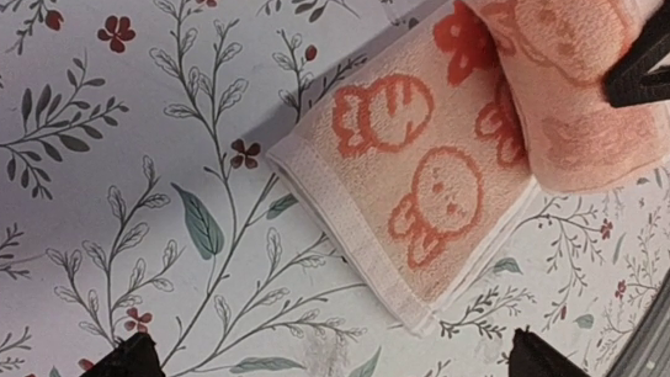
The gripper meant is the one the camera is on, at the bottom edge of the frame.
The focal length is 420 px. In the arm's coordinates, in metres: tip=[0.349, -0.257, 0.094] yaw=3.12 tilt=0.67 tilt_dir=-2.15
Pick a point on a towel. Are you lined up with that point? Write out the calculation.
Towel: pixel (411, 160)
Going straight down, the gripper lands at: (255, 287)
Offset right in the image: about 0.075 m
Offset up in the image: about 0.058 m
Image right, in the arm's axes = (cos(yaw), sin(yaw)) = (cos(3.12), sin(3.12)) = (-1.000, 0.022)
Image up, in the arm's axes = (-sin(yaw), cos(yaw)) = (-0.022, -1.000)
Move = offset right * image right + offset up * image up = 0.075 * (-1.000, 0.022) + 0.058 * (-0.022, -1.000) = (-0.076, -0.056) m
Goal = tip + move = (0.349, -0.257) + (-0.076, -0.056) = (0.273, -0.313) m
Distance to move = sqrt((-0.076)^2 + (-0.056)^2) = 0.094 m
Lined up (within 0.02 m)? 0.094 >= 0.02, so no
